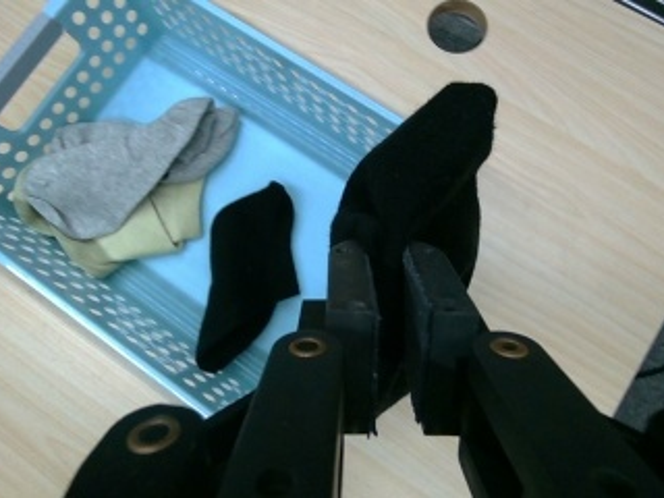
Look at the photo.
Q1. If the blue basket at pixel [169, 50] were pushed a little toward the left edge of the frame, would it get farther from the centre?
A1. Yes.

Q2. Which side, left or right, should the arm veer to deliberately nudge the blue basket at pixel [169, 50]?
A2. Left.

